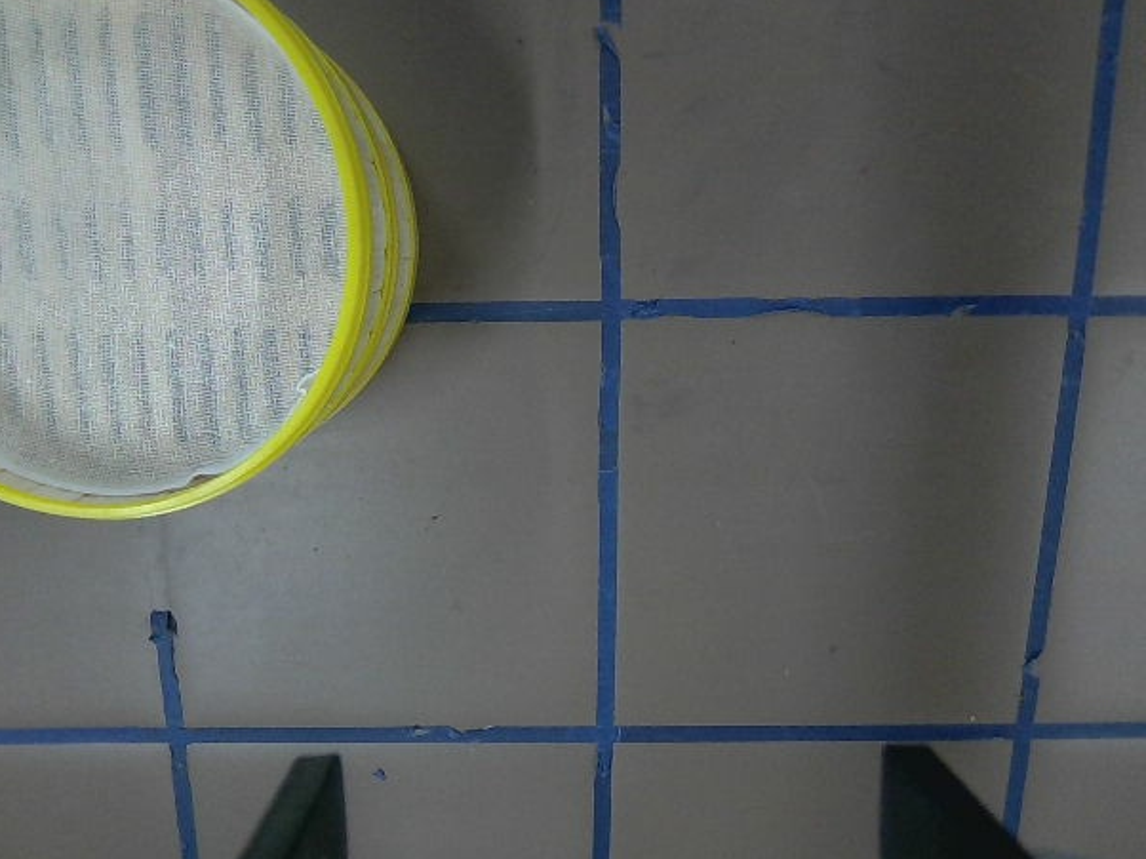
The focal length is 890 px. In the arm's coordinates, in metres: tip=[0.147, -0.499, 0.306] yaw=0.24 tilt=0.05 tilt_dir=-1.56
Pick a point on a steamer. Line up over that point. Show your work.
Steamer: at (117, 242)
Going straight down, the gripper lands at: (571, 464)
Offset right in the picture ≈ -0.185 m
Offset up in the picture ≈ 0.112 m
Picture right, in the arm's axes = (cos(yaw), sin(yaw)) = (cos(0.24), sin(0.24)) = (0.971, 0.238)
Picture up, in the arm's axes = (-sin(yaw), cos(yaw)) = (-0.238, 0.971)
Move = offset right * picture right + offset up * picture up = -0.185 * (0.971, 0.238) + 0.112 * (-0.238, 0.971) = (-0.206, 0.065) m
Target = tip + move = (0.147, -0.499) + (-0.206, 0.065) = (-0.059, -0.434) m
Length of the move = sqrt((-0.206)^2 + 0.065^2) = 0.216 m
Lined up already (within 0.02 m)? 0.216 >= 0.02, so no
